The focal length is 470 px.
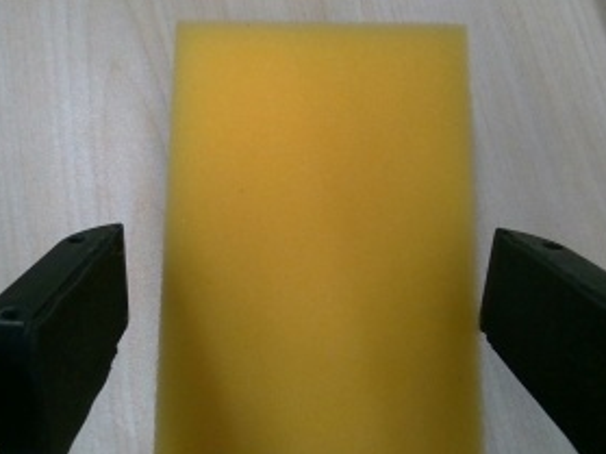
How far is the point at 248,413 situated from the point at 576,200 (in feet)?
0.39

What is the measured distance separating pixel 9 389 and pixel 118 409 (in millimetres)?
80

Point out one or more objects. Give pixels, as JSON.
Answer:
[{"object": "sponge", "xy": [320, 248]}]

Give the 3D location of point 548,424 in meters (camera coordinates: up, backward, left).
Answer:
(-0.055, -0.140, -0.068)

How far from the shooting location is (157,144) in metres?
0.14

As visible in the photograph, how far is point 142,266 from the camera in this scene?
13.6 cm

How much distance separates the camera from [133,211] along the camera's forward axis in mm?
138

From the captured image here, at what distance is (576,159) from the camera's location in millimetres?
150

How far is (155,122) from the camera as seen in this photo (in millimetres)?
142

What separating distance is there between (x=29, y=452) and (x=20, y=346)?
0.02 metres

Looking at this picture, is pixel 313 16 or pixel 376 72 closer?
pixel 376 72

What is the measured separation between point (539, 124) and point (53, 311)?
144mm

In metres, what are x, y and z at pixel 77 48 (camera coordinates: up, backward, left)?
(0.057, -0.142, 0.072)

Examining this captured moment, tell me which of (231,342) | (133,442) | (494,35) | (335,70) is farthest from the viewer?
(494,35)

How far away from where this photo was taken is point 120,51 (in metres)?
0.14

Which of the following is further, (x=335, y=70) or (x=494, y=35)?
(x=494, y=35)

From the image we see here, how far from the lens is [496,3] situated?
15.4cm

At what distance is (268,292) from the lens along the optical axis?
0.288ft
